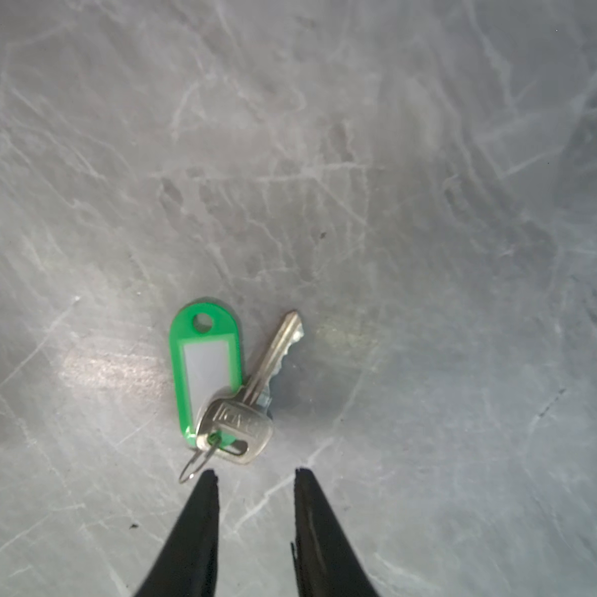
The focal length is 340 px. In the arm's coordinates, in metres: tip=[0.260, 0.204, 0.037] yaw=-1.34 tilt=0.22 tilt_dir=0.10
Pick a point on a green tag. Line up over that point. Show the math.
Green tag: pixel (205, 341)
Where the gripper would land: (250, 430)
Error right in the image ≈ -0.014 m
Error up in the image ≈ 0.031 m
Image right, in the arm's axes = (cos(yaw), sin(yaw)) = (cos(-1.34), sin(-1.34)) = (0.229, -0.973)
Image up, in the arm's axes = (-sin(yaw), cos(yaw)) = (0.973, 0.229)
Move = error right · image right + error up · image up = -0.014 · (0.229, -0.973) + 0.031 · (0.973, 0.229) = (0.027, 0.021) m
Goal = tip + move = (0.260, 0.204) + (0.027, 0.021) = (0.287, 0.225) m
Distance to move = √(0.027² + 0.021²) = 0.034 m
Lined up to begin with (within 0.02 m)? 0.034 ≥ 0.02, so no
